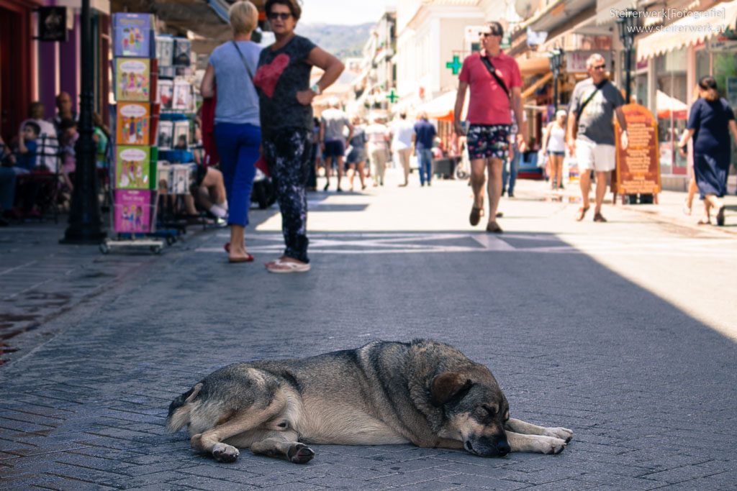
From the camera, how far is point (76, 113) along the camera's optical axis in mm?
21625

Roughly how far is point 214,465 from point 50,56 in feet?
64.9

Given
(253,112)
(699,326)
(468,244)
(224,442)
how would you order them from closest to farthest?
(224,442) → (699,326) → (253,112) → (468,244)

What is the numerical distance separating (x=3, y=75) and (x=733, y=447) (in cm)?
1822

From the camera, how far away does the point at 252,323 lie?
7.41 m

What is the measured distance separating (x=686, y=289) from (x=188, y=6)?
12623 mm

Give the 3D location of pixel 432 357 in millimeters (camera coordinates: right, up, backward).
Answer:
(225, -397, -4457)

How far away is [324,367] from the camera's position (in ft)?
15.0

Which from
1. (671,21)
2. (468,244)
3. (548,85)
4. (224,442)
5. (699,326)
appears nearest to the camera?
(224,442)

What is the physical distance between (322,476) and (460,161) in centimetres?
3567

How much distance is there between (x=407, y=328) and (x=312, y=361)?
254 cm

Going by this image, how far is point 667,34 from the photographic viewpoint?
78.3 ft

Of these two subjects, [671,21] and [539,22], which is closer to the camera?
[671,21]

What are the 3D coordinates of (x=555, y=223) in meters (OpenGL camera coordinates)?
(2.35, 0.28, -15.75)

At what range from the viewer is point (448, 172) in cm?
3962

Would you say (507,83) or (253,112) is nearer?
(253,112)

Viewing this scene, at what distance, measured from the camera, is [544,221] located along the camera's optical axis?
1602 cm

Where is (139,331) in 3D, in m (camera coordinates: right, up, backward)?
(-1.30, -0.49, -7.15)

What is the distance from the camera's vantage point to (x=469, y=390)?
4.26 meters

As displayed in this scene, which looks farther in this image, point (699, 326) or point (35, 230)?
point (35, 230)

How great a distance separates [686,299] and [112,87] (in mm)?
6058

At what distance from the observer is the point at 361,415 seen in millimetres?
4477

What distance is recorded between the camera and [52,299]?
8.54 metres
